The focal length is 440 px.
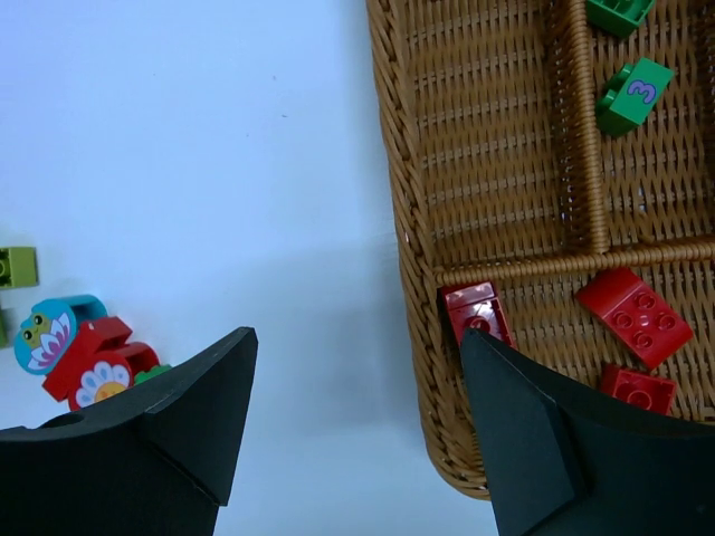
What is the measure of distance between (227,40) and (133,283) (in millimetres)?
194

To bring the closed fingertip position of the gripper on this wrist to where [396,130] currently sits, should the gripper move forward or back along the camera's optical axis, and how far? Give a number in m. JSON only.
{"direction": "forward", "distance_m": 0.089}

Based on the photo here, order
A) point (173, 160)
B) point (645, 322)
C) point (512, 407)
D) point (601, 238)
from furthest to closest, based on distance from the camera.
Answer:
point (173, 160), point (645, 322), point (601, 238), point (512, 407)

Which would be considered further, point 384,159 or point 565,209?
point 384,159

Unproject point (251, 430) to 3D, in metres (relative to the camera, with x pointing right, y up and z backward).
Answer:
(-0.085, -0.118, -0.328)

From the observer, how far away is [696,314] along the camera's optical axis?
10.45 inches

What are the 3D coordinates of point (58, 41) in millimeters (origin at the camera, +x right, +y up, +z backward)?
(-237, 179, -335)

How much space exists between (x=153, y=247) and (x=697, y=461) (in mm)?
349

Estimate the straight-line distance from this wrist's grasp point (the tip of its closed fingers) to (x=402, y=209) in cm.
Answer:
11.0

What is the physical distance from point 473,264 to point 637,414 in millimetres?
210

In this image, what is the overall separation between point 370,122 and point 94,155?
216 millimetres

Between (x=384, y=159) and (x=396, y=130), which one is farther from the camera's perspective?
(x=384, y=159)

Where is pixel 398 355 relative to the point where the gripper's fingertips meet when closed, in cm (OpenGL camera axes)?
(2.5, -3.6, -15.7)

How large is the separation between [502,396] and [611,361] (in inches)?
8.32

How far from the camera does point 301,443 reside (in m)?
0.322

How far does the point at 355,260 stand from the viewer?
30.7 centimetres

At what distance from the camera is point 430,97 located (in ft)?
0.933

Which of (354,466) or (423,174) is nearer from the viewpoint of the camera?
(423,174)

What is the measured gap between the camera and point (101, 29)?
0.328 m

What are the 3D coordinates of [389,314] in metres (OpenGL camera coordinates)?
(0.016, -0.028, -0.305)

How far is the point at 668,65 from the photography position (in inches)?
10.28

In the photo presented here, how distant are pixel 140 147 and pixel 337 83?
15.8 centimetres

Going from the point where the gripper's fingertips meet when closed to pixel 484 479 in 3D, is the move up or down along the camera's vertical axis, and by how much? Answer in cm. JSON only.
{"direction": "down", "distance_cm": 9.1}

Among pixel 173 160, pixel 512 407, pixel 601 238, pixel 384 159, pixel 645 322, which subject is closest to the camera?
pixel 512 407

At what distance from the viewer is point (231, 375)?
0.399ft

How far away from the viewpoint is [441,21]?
11.04 inches

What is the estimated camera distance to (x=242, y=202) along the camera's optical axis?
318mm
